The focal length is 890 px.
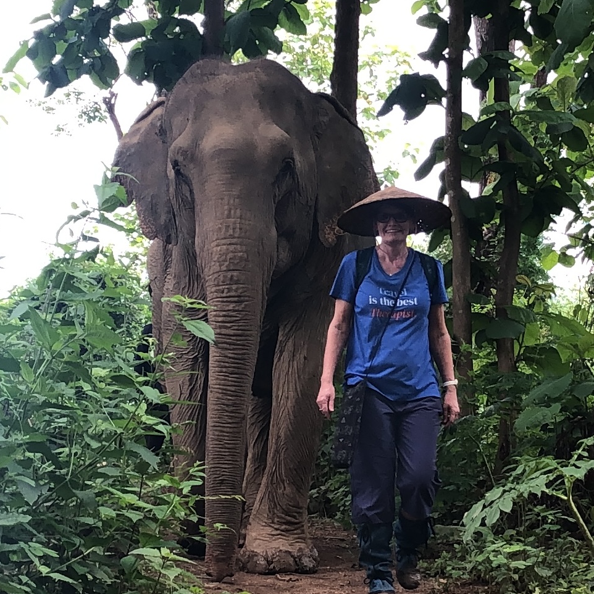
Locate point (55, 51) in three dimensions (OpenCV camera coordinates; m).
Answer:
(-2.08, -2.11, 7.73)

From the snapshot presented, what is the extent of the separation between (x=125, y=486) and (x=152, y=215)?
389 cm

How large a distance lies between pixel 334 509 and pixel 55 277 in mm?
6078

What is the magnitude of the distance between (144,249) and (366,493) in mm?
13269

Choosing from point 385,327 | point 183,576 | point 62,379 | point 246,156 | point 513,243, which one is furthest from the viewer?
point 513,243

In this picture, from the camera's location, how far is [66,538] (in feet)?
9.94

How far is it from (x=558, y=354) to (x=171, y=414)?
297 cm

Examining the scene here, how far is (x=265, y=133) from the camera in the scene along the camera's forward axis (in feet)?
19.7

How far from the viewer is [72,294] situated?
3032 millimetres

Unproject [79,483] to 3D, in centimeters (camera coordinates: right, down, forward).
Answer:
(-76, 65, 310)

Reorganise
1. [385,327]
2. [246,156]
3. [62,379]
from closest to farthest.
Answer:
[62,379] < [385,327] < [246,156]

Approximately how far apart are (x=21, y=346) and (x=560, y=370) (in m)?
4.40

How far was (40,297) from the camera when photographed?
3162mm

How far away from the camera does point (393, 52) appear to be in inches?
943

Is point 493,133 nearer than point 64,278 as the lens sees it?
No

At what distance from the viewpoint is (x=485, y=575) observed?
468 cm

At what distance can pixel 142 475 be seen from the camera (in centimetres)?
332

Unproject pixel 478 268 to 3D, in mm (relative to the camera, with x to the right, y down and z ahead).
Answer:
(1513, -234, 7412)

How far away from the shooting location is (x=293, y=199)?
6314 millimetres

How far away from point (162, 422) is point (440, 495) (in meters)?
2.84

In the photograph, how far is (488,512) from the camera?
3405 mm

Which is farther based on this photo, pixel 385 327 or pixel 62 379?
pixel 385 327

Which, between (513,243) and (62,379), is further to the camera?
(513,243)
